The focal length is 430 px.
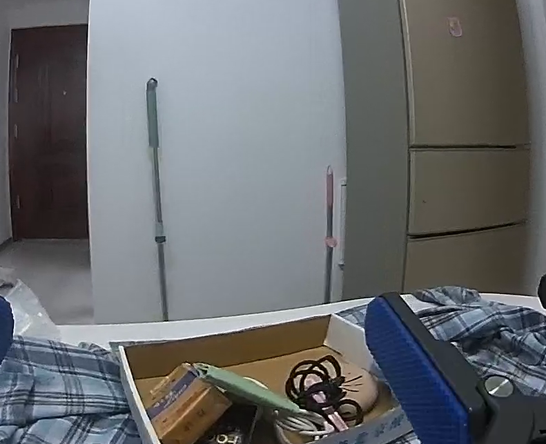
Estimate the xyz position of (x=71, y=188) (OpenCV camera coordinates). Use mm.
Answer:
(-1916, -293, 3724)

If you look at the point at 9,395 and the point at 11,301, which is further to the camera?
the point at 11,301

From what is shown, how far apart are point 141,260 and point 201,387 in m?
1.269

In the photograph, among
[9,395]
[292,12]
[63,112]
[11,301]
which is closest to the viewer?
[9,395]

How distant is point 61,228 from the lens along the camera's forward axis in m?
3.763

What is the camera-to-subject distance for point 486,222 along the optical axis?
124.5 centimetres

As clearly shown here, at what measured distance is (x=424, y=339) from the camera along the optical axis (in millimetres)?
98

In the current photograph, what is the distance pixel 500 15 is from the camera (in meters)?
1.149

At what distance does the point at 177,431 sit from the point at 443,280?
3.748ft

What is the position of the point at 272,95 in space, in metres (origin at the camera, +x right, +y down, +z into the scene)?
(0.005, -0.456, 1.499)

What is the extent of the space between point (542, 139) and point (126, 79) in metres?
1.613

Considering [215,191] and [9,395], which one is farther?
[215,191]

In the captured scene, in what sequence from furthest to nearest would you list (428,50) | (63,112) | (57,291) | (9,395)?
(63,112), (57,291), (428,50), (9,395)

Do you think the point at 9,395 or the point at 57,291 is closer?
the point at 9,395

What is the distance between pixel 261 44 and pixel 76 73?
2.883m

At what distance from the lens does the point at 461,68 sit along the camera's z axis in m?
1.132

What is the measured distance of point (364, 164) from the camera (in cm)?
144.9

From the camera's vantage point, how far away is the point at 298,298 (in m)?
1.649

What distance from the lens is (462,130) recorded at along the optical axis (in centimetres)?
116.5

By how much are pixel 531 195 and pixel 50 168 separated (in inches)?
151.97

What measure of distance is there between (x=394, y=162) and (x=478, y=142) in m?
0.283

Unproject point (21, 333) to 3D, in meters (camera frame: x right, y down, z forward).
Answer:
(-0.252, 0.123, 0.372)

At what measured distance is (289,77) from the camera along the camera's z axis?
4.939 feet
